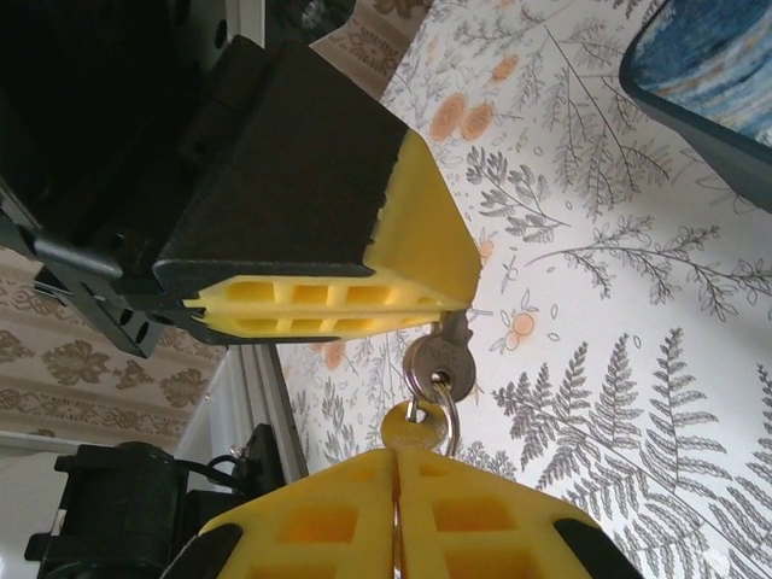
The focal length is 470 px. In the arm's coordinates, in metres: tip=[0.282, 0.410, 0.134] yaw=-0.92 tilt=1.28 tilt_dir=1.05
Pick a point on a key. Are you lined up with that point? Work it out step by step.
Key: pixel (438, 356)
Going straight down, the gripper lands at: (679, 527)
Gap right in the image ≈ 0.005 m, ignoring height (the point only appears left of the landing spot because of the viewpoint)
Gap up in the image ≈ 0.025 m
Image right, in the arm's axes = (cos(yaw), sin(yaw)) = (cos(-0.92), sin(-0.92)) = (0.606, -0.796)
Image up, in the arm's axes = (-sin(yaw), cos(yaw)) = (0.796, 0.606)
Move = gap right × image right + gap up × image up = 0.005 × (0.606, -0.796) + 0.025 × (0.796, 0.606) = (0.023, 0.011) m
Goal = tip + move = (0.282, 0.410) + (0.023, 0.011) = (0.305, 0.421) m
Length of the move = √(0.023² + 0.011²) = 0.025 m
Lined up (within 0.02 m)? 0.025 ≥ 0.02, so no
